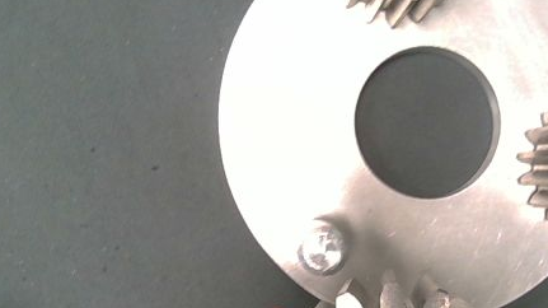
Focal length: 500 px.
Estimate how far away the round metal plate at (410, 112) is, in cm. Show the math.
True size: about 10.7 cm
Edge pixels: (220, 98), (541, 123)
Size in pixels = sqrt((541 - 220)^2 + (123 - 98)^2) = 322 px
Distance = focal length * true size / size in pixels = 500 * 10.7 / 322 = 16.6 cm
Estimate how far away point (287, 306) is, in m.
0.172
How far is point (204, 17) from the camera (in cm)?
16.3
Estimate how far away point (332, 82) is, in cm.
16.2
